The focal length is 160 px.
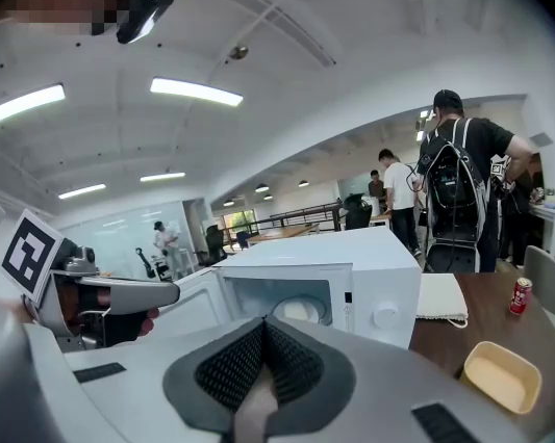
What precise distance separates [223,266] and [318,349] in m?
0.32

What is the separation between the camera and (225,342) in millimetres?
61

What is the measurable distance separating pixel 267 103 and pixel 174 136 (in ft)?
5.82

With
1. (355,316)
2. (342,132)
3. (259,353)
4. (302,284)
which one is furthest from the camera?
(342,132)

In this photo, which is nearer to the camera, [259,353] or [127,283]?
[259,353]

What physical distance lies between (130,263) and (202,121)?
341.5 cm

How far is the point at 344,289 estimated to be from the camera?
225mm

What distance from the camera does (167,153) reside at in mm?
2803

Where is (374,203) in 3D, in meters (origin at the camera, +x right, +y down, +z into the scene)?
(1.373, -0.282, 2.084)

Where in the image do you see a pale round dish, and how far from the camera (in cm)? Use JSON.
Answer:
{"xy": [298, 311], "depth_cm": 35.9}

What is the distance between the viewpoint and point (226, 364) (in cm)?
5.5

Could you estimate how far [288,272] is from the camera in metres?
0.27

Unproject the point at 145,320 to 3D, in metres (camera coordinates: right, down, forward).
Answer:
(-0.144, 0.105, 0.116)

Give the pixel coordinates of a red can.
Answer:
(521, 296)

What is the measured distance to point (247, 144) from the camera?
10.361 feet

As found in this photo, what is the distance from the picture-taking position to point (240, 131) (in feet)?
10.00

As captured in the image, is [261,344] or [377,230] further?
[377,230]

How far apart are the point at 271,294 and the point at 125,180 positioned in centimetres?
446.8

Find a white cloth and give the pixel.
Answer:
(440, 298)

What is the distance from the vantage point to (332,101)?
6.555ft
